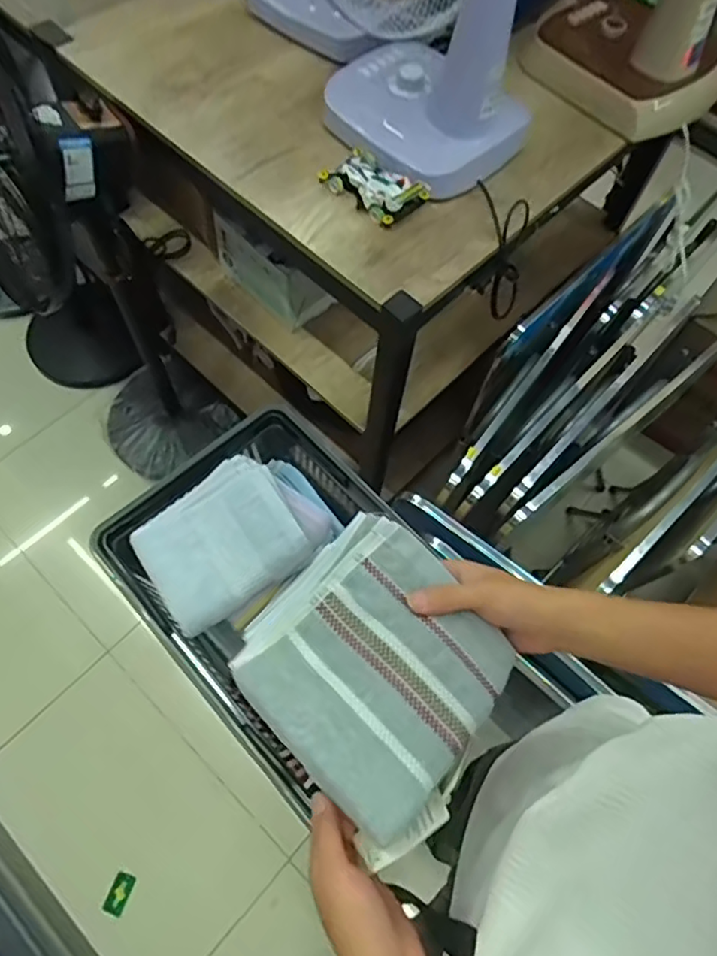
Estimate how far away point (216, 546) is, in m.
0.724
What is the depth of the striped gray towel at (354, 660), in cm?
45.7
